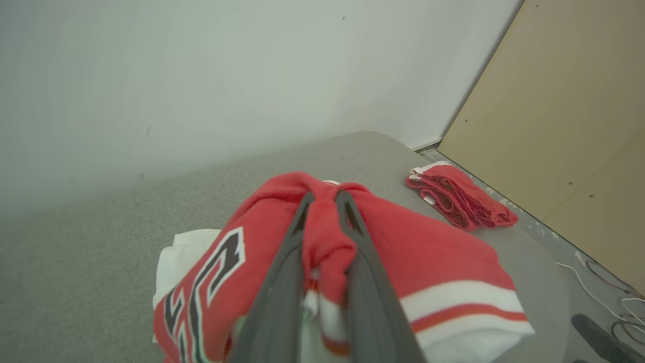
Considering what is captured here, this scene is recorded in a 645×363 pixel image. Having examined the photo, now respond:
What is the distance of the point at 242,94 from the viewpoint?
1.566 ft

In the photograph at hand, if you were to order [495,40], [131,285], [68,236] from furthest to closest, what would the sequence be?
[495,40], [68,236], [131,285]

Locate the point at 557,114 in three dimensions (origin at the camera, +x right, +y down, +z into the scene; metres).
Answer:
(0.909, -0.312, 0.916)

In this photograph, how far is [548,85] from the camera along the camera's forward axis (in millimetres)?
911

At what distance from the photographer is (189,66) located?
1.283 feet

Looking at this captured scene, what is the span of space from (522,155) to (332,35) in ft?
3.32

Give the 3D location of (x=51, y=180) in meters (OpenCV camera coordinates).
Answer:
(-0.421, -0.021, 0.355)

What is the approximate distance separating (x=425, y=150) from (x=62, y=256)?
1.33 m

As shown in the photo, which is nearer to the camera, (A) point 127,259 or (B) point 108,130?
(A) point 127,259

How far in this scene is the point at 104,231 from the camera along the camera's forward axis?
0.816 ft

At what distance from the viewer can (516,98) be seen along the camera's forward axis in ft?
3.29

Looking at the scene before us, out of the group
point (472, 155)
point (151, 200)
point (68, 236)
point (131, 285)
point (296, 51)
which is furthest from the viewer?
point (472, 155)

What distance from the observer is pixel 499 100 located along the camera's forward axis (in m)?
1.06

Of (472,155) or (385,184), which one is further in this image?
(472,155)

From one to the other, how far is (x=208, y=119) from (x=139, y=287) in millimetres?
343

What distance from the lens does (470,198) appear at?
1.261 ft

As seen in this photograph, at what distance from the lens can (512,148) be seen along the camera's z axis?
3.516 feet

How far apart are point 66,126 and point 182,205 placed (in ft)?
0.75

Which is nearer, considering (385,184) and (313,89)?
(385,184)

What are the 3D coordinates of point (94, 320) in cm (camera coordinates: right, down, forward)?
(-18.3, 10.2, 18.6)

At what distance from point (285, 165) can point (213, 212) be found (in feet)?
0.49

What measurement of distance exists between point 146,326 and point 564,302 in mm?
520

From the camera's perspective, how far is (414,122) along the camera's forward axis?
3.301 ft
